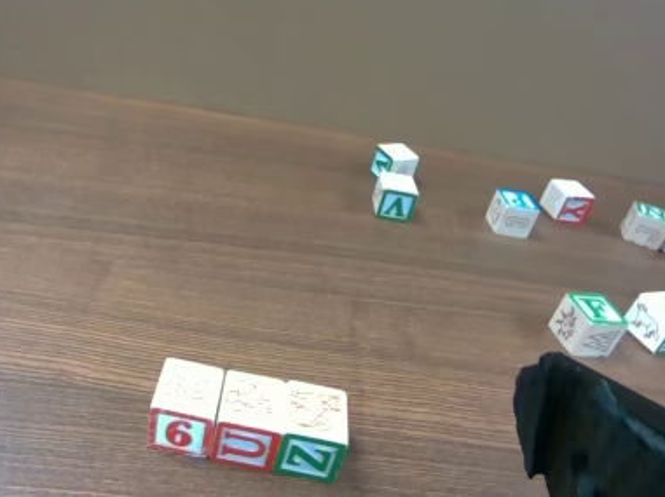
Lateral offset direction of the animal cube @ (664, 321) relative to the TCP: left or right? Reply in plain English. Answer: To reach the animal cube @ (664, 321), the hand has to go right.
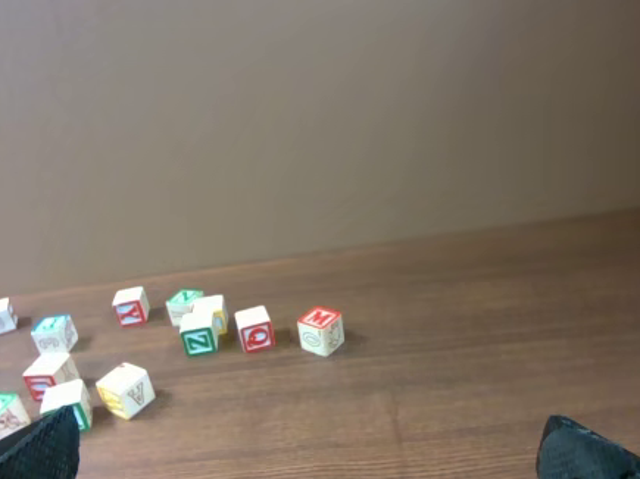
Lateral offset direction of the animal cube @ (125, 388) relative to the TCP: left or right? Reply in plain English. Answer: To reach the animal cube @ (125, 388), the hand has to go left.
